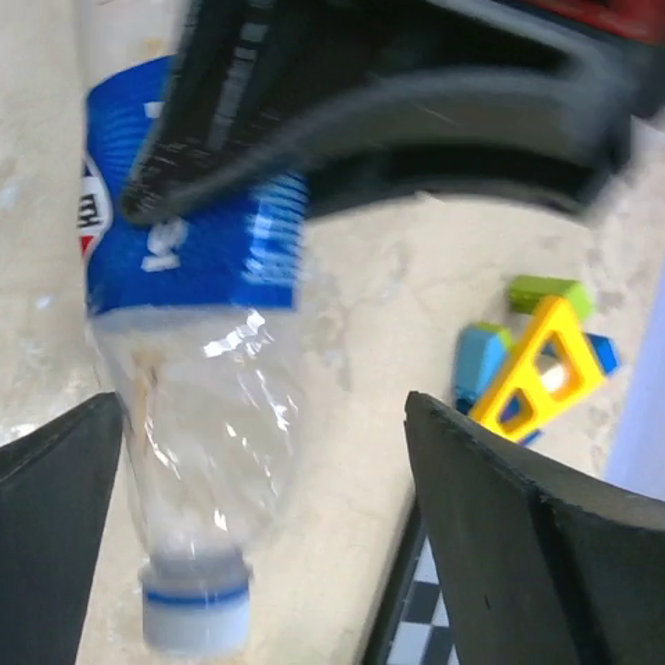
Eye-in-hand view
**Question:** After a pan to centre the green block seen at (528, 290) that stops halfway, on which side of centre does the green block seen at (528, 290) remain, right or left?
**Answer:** right

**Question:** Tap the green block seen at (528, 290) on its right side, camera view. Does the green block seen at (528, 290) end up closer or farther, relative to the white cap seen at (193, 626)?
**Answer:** closer

